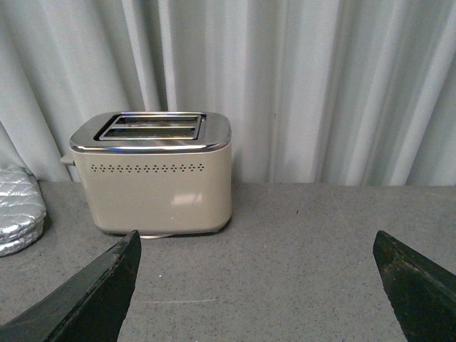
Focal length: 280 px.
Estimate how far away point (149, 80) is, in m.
0.558
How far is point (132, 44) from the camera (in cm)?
52.1
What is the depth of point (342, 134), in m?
0.635
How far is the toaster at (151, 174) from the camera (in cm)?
43.3
